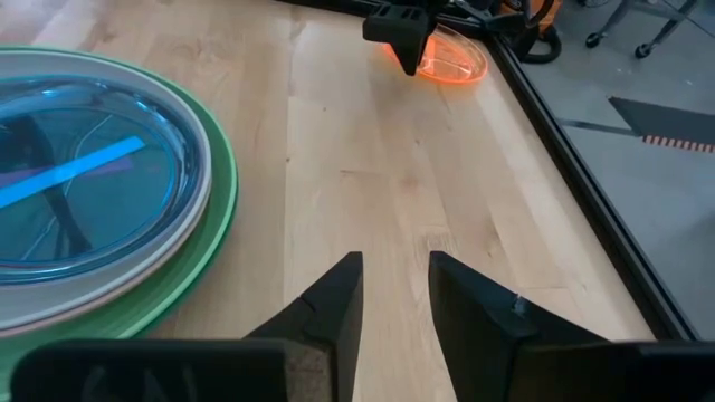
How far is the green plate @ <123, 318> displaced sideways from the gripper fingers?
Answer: 0.123 meters to the left
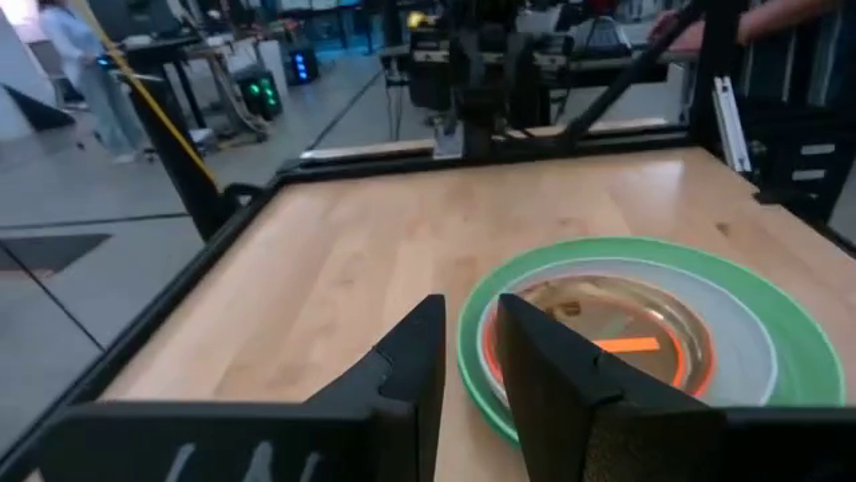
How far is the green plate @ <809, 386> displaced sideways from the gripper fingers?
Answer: 0.230 meters to the right
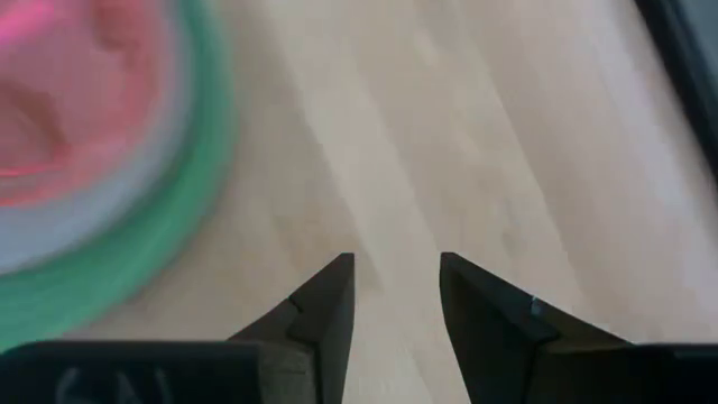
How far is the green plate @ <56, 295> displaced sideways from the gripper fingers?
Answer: 0.146 meters to the left
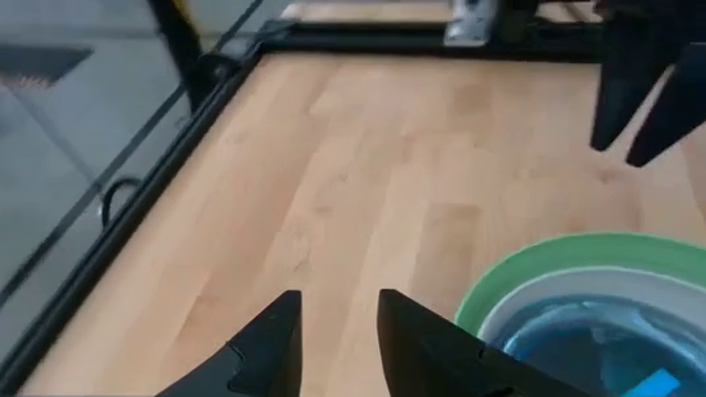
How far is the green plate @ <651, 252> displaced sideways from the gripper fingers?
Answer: 0.259 meters to the right
